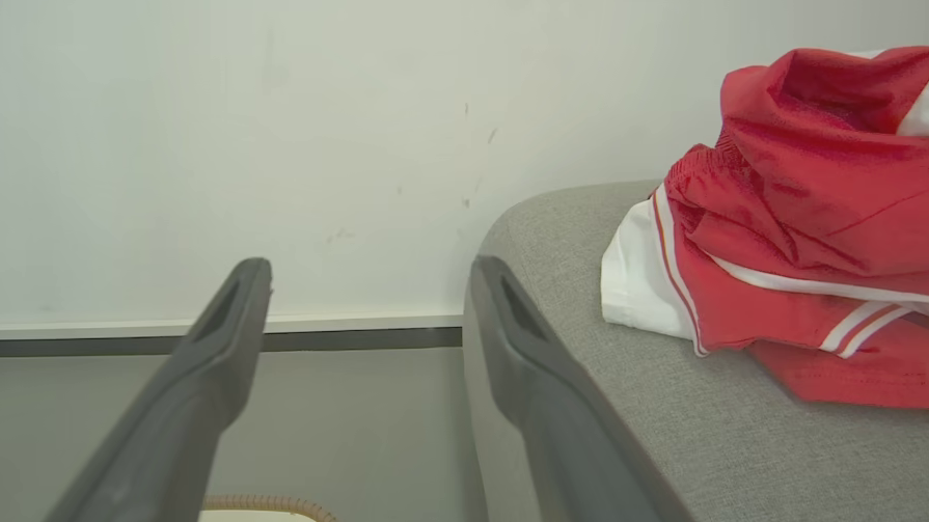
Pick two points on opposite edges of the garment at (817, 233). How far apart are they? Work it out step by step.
Physical size ≈ 17.0 cm
Edge pixels: (765, 367), (891, 50)
Apparent size = √((891 - 765)² + (367 - 50)²) = 341 px
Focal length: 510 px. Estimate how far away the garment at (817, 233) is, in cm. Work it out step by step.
Depth = focal length · physical size / apparent size = 510 · 17.0 / 341 = 25.4 cm
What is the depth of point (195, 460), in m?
0.074
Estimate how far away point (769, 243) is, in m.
0.271
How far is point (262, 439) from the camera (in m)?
0.692
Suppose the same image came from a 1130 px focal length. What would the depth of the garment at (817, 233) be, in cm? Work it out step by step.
Depth = focal length · physical size / apparent size = 1130 · 17.0 / 341 = 56.3 cm
